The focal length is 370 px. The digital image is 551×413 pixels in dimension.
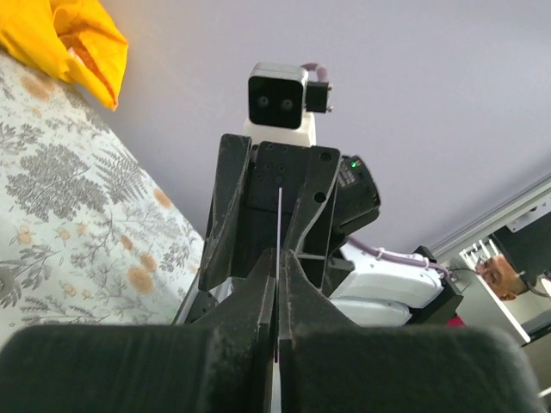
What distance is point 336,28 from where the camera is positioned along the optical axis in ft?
2.115

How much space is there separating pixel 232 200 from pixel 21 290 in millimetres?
214

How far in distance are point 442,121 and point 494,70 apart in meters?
0.122

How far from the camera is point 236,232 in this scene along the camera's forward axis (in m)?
0.250

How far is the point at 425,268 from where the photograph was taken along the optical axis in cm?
49.2

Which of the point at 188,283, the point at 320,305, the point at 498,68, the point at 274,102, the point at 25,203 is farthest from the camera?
the point at 498,68

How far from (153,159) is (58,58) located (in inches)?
9.22

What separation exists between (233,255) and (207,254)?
0.059 m

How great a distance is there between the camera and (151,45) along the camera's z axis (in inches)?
26.11

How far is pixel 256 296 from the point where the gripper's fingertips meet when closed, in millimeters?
55

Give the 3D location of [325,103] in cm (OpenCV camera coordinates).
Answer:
(3.8, -7.7, 27.6)

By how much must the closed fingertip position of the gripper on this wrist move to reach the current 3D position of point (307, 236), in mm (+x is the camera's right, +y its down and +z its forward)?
(21, 0, 105)

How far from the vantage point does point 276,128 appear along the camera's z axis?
0.284 metres

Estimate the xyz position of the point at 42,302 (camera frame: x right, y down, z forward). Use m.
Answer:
(-0.200, 0.083, 0.320)

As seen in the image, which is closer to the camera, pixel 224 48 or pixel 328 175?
pixel 328 175

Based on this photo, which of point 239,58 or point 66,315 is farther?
point 239,58

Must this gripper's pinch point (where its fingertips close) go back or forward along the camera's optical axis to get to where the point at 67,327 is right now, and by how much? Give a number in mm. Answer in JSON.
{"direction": "back", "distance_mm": 115}

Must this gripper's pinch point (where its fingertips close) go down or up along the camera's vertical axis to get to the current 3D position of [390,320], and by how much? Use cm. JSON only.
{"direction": "down", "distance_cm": 13.7}

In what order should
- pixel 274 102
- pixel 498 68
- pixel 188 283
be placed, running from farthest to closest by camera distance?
pixel 498 68 > pixel 188 283 > pixel 274 102

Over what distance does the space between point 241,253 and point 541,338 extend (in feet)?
17.637

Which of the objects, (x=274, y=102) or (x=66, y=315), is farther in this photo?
(x=66, y=315)

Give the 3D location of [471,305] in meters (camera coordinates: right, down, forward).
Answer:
(0.522, 0.263, 0.963)

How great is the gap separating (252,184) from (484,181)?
2.073 ft

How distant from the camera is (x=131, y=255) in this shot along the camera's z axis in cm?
47.2

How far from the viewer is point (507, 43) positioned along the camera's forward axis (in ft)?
2.091

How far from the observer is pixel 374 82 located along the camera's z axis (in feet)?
2.191

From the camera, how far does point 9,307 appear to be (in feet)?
0.961
